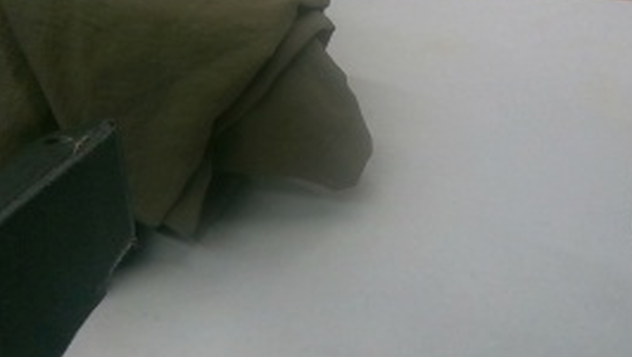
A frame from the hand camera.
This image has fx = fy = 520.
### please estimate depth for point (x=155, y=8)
0.164 m

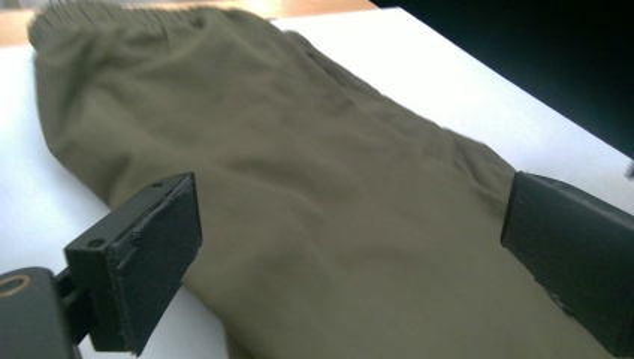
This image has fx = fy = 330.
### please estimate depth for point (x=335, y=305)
0.195 m

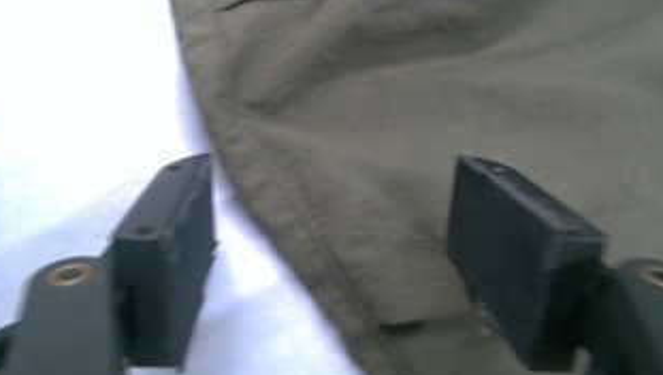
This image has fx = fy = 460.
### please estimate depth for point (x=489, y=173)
0.091 m

